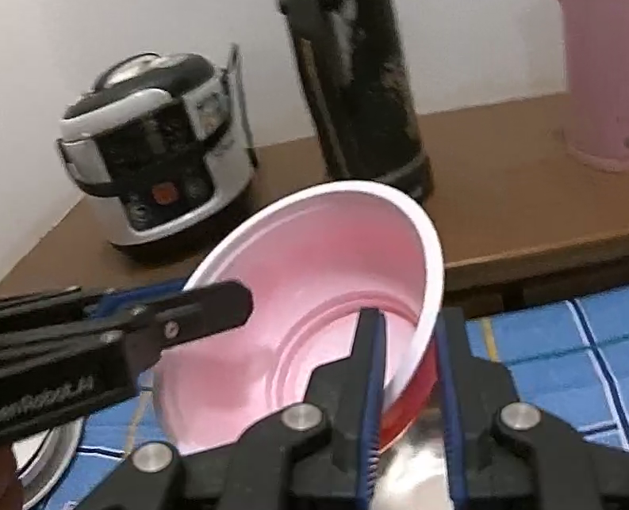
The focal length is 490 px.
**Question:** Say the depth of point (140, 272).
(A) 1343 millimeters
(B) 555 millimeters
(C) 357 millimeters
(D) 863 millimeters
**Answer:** B

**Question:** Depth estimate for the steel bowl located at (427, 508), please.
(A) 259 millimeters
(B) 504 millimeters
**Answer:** A

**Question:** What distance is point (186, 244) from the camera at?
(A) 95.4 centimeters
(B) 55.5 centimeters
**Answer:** B

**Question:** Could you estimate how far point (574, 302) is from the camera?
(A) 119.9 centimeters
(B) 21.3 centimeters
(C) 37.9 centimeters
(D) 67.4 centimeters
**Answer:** C

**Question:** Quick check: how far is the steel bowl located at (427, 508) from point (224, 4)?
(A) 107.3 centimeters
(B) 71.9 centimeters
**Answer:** B

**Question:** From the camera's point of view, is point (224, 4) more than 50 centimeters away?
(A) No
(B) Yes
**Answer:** B

